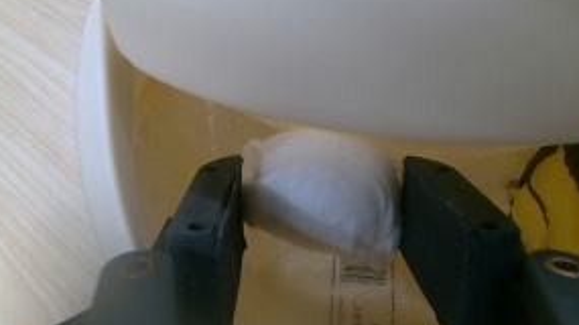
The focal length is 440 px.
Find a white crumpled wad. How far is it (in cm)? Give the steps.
Pixel: (322, 206)
Endpoints: (244, 180), (398, 206)
Size in the image = sqrt((398 - 244)^2 + (206 - 180)^2) = 156 px
Real size ≈ 3.4 cm
Distance from the camera = focal length * real size / size in the image = 440 * 3.4 / 156 = 9.6 cm
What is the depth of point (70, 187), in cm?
26.8
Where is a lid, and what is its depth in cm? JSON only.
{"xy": [403, 13], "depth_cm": 5.7}
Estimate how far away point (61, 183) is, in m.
0.270
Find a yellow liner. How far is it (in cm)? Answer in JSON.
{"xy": [291, 277], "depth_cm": 21.5}
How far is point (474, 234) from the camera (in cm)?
7.1
